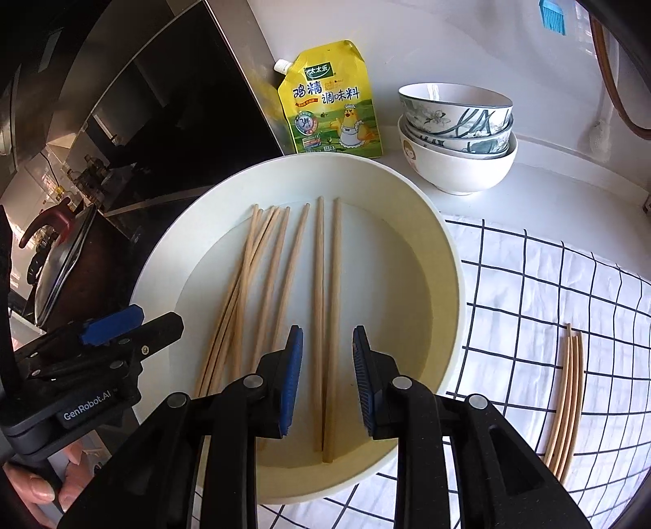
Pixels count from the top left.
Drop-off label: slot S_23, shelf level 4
### Quick one: depth of the basin seen at (452, 261)? Give it in inches.
about 5.3 inches

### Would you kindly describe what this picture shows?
A black gripper with open jaws reaches over a wide whitish basin with chopsticks in it, on a kitchen counter with a checked cloth, more chopsticks, stacked bowls and a yellow packet nearby.

### Camera-to-point at (241, 368) range? Give it in inches.
about 7.6 inches

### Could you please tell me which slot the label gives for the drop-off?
The label gives slot S_23.

### How far does the camera sit from the point at (160, 366)? Give it in inches.
about 7.9 inches

### Please report the distance between the lens and the white checked cloth seen at (529, 293). Give it in inches.
about 6.9 inches

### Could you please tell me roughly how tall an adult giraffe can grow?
An adult giraffe can grow to about 5.5 metres tall.

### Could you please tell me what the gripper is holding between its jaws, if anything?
Nothing, the jaws are open

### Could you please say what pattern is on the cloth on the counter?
A black grid on white

